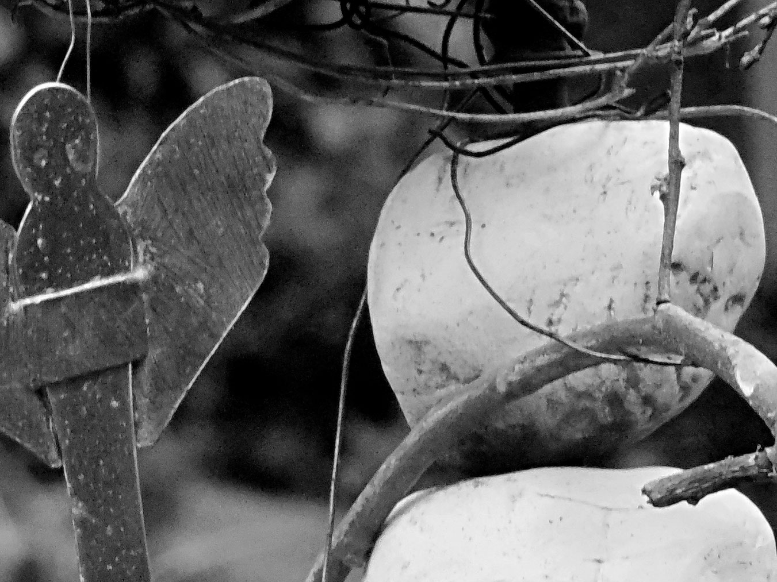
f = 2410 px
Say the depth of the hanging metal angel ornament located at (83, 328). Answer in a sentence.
The z-distance from the camera to the hanging metal angel ornament located at (83, 328) is 0.502 m.
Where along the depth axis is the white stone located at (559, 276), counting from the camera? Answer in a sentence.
The camera sees the white stone located at (559, 276) at a depth of 0.530 m.
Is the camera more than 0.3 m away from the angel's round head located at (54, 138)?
Yes.
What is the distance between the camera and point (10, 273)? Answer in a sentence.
Point (10, 273) is at a depth of 0.501 m.
